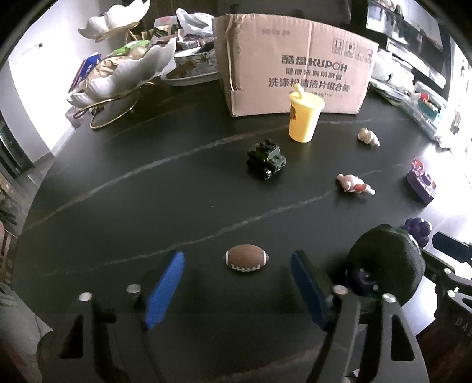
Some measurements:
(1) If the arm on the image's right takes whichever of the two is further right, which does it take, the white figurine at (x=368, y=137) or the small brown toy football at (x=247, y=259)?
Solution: The white figurine
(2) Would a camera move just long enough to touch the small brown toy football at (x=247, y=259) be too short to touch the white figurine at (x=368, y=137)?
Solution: Yes
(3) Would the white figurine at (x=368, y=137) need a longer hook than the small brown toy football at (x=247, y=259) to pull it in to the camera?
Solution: Yes
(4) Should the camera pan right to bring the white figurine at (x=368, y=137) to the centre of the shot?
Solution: Yes
